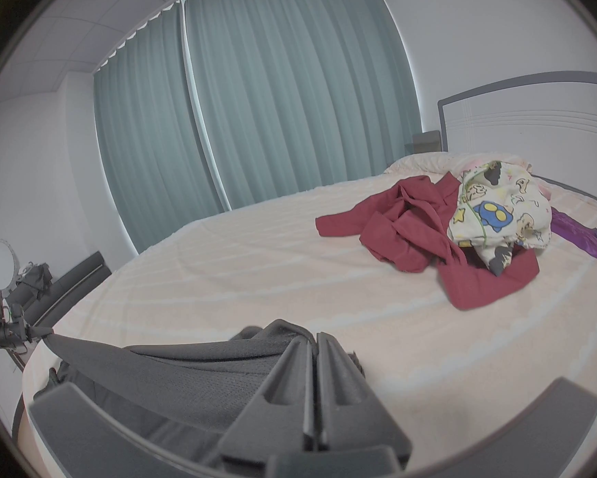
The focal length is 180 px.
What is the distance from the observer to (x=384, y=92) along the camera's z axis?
1.09 m

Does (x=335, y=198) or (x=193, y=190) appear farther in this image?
(x=193, y=190)

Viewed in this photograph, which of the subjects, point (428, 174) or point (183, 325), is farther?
point (428, 174)

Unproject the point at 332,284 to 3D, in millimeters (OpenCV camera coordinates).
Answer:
(47, 62, 238)

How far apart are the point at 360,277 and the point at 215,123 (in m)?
1.65

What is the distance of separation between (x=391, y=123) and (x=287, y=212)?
1.27m

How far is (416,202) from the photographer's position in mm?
237

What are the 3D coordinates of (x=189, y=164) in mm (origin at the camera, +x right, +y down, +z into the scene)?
(-991, -671, 1418)

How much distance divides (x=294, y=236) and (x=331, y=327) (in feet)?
0.95

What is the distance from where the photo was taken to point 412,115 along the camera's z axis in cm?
114.6

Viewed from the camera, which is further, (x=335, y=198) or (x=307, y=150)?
(x=307, y=150)

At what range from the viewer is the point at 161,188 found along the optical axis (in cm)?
151.2

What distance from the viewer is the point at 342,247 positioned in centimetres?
32.7

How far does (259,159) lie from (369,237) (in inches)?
52.89

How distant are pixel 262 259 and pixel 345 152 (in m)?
1.28

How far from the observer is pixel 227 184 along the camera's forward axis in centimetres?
147.5

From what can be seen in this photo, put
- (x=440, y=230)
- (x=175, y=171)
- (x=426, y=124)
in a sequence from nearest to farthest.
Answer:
(x=440, y=230)
(x=426, y=124)
(x=175, y=171)

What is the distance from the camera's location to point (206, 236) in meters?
0.73

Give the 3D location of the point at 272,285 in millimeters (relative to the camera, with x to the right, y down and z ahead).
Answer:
(-42, 73, 277)

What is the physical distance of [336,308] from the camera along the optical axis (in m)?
0.20

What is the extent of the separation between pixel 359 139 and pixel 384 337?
4.880ft

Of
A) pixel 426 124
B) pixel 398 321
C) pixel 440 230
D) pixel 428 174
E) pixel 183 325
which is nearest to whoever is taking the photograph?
pixel 398 321

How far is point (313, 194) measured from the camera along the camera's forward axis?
0.91 m
